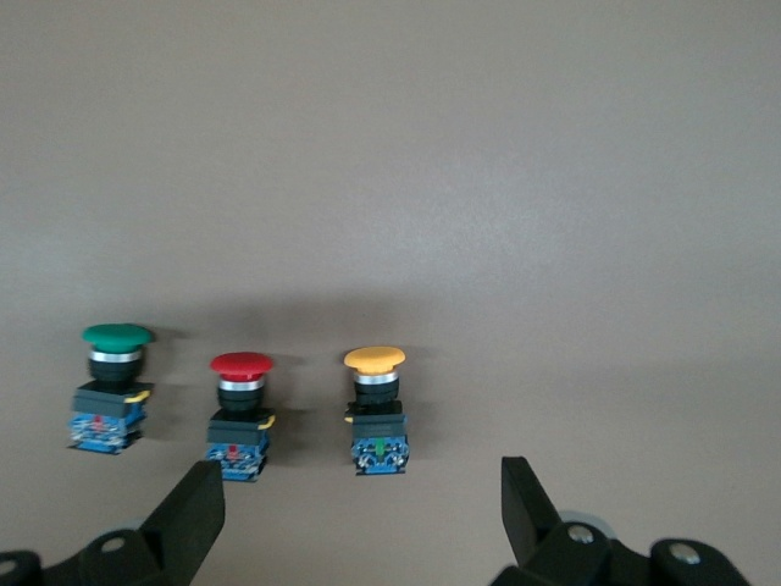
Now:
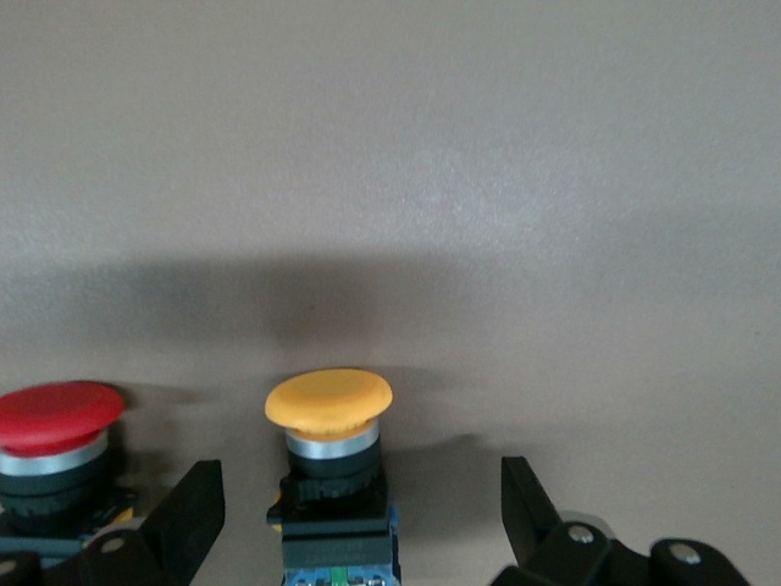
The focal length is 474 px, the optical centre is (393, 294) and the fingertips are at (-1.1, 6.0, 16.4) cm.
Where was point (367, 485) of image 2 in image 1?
[393, 398]
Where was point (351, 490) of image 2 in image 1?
[386, 400]
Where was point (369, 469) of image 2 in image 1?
[394, 391]
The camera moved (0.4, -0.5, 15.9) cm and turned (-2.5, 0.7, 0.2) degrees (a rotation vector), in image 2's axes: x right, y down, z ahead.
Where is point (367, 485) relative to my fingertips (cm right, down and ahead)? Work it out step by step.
Match in image 1: (393, 398)
Lens distortion: small
Without the rotation = (393, 398) rotated by (2.5, -0.7, -0.2) degrees = (388, 377)
Disparity in y = 377 − 485 = -108 px
Pixels from centre = 377 − 294 = 83 px
Depth = (focal length × move down − pixels from centre × move ahead) ÷ disparity = (474 × (-0.5) − 83 × 15.9) ÷ (-108) = (-237 − 1319.7) ÷ (-108) = -1556.7 ÷ (-108) = 14.4 cm
Right of the camera = (x − centre x) × depth ÷ focal length = (367 − 393) × 14.4 ÷ 474 = -0.8 cm
Down from the camera = (y − centre y) × depth ÷ focal length = (485 − 294) × 14.4 ÷ 474 = 5.8 cm
Offset = (right, down, depth) − fingertips = (-0.8, 5.8, 14.4) − (-1.1, 6.0, 16.4) = (0.3, -0.2, -2.0) cm
Is that point where the fingertips would close? yes
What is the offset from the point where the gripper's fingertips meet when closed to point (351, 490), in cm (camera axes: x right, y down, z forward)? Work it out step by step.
Match in image 1: (386, 400)
Lens distortion: small
Without the rotation = (386, 400) rotated by (2.5, -0.7, -0.2) degrees = (381, 379)
Disparity in y = 379 − 490 = -111 px
Pixels from centre = 379 − 294 = 85 px
Depth = (focal length × move down − pixels from centre × move ahead) ÷ disparity = (474 × (-0.5) − 85 × 15.9) ÷ (-111) = (-237 − 1351.5) ÷ (-111) = -1588.5 ÷ (-111) = 14.3 cm
Right of the camera = (x − centre x) × depth ÷ focal length = (351 − 393) × 14.3 ÷ 474 = -1.3 cm
Down from the camera = (y − centre y) × depth ÷ focal length = (490 − 294) × 14.3 ÷ 474 = 5.9 cm
Offset = (right, down, depth) − fingertips = (-1.3, 5.9, 14.3) − (-1.1, 6.0, 16.4) = (-0.2, -0.1, -2.1) cm
Is that point where the fingertips would close? yes
